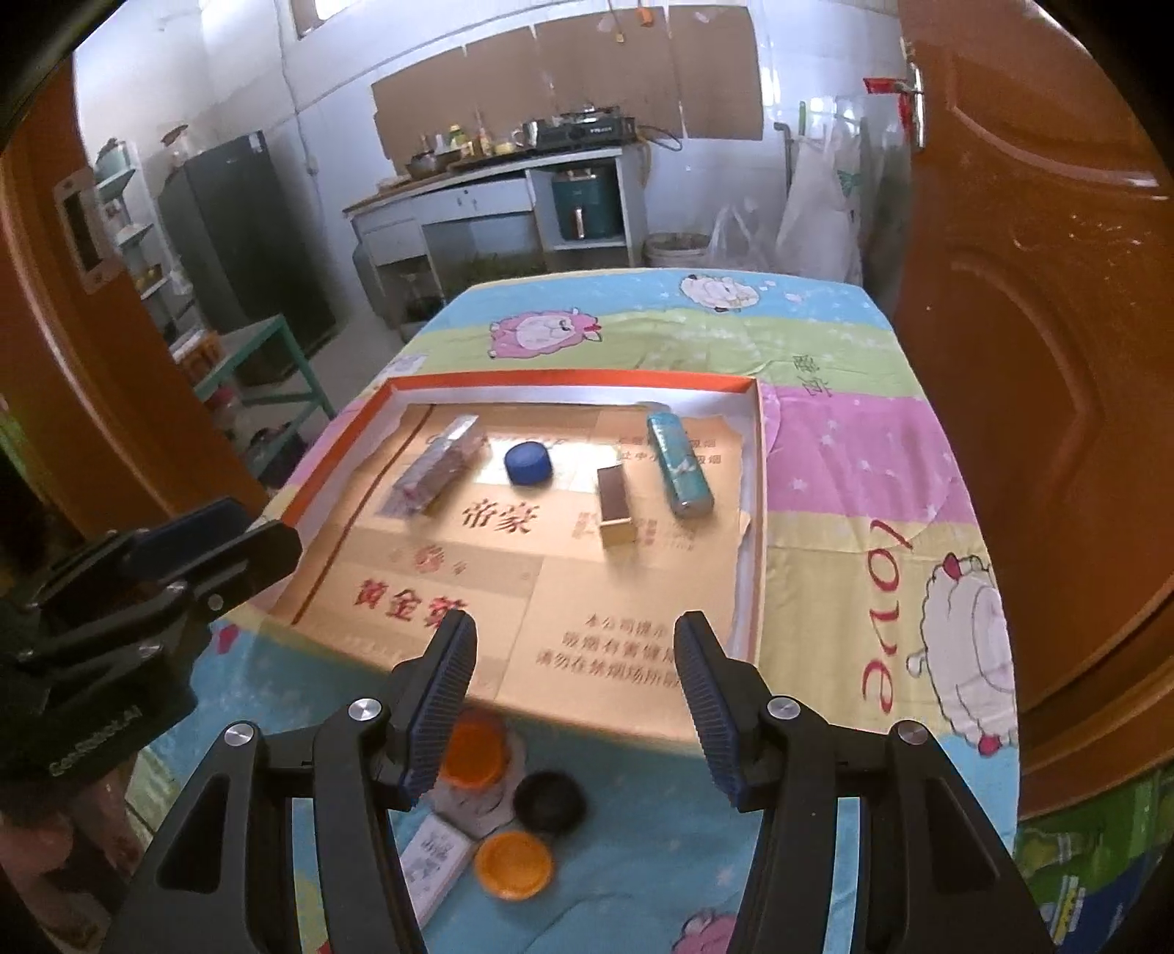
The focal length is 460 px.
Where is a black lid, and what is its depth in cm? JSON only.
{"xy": [549, 800], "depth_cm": 15.5}
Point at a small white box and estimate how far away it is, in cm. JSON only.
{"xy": [434, 856], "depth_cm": 14.1}
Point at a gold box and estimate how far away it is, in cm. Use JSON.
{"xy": [615, 507], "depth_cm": 23.5}
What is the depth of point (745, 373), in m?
0.334
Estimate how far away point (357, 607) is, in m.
0.244
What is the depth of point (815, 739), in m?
0.065
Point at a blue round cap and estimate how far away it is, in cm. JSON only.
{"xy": [527, 464], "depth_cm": 27.9}
